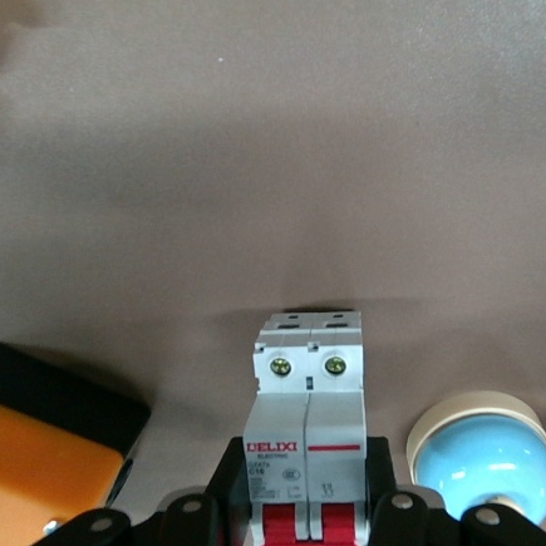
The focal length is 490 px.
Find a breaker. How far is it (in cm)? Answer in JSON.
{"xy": [305, 427], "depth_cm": 14.3}
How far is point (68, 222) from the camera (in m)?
0.192
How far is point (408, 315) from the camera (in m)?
0.203
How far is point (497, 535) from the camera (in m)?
0.101
